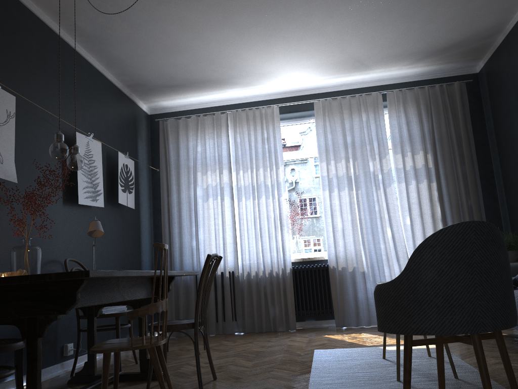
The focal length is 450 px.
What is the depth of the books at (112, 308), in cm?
367.8
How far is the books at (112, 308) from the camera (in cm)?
366.9
